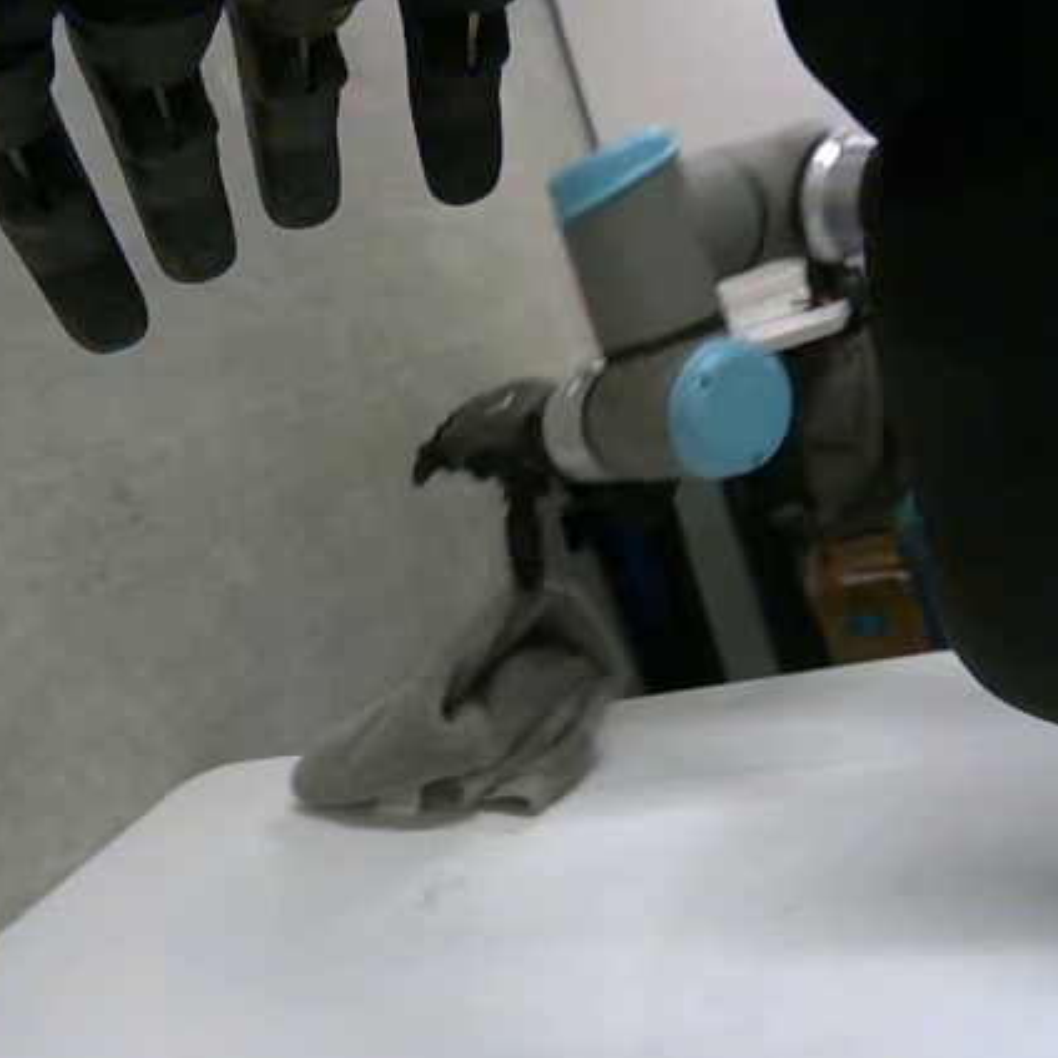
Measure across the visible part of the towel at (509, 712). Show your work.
True size ≈ 20.0 cm
Endpoints: (384, 815), (609, 630)
Apparent size = √((609 - 384)² + (815 - 630)²) = 291 px
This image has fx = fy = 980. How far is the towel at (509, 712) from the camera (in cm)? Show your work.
Depth = focal length · true size / apparent size = 980 · 20.0 / 291 = 67.4 cm
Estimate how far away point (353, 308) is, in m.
1.377
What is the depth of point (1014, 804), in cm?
46.5
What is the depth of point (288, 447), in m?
1.183
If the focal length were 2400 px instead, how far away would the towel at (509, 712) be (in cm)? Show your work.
Depth = focal length · true size / apparent size = 2400 · 20.0 / 291 = 164.9 cm
